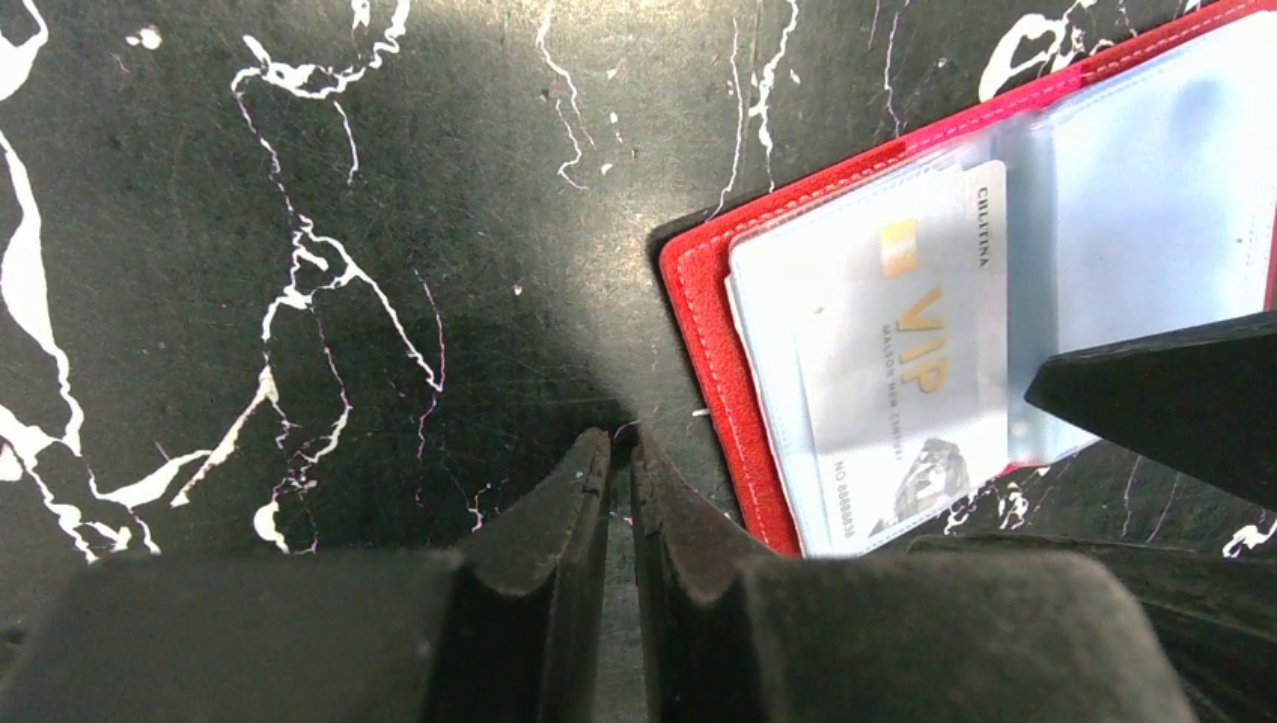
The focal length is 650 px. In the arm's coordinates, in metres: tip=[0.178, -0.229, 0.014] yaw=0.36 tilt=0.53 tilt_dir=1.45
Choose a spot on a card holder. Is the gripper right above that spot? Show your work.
Card holder: at (1155, 139)
Spot straight below the gripper: (614, 442)
Error right in the picture ≈ 0.123 m
Error up in the picture ≈ 0.065 m
Picture right, in the arm's axes = (cos(yaw), sin(yaw)) = (cos(0.36), sin(0.36)) = (0.936, 0.352)
Picture up, in the arm's axes = (-sin(yaw), cos(yaw)) = (-0.352, 0.936)
Move = error right * picture right + error up * picture up = 0.123 * (0.936, 0.352) + 0.065 * (-0.352, 0.936) = (0.092, 0.104) m
Target = tip + move = (0.178, -0.229) + (0.092, 0.104) = (0.270, -0.125) m
Distance to move = sqrt(0.092^2 + 0.104^2) = 0.139 m
Lined up (within 0.02 m)? 0.139 >= 0.02, so no
